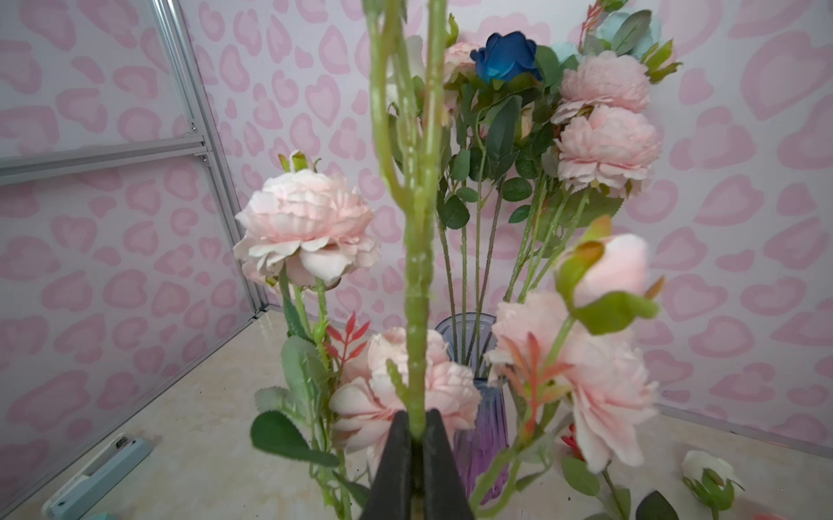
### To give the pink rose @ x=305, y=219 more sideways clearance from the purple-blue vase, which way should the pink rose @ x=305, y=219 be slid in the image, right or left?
left

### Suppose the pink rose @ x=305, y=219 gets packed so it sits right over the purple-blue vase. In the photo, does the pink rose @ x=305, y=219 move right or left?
right

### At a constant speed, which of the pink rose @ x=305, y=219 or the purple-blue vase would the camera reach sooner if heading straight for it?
the pink rose

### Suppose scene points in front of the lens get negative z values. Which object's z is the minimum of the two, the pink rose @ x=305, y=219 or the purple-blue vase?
the purple-blue vase

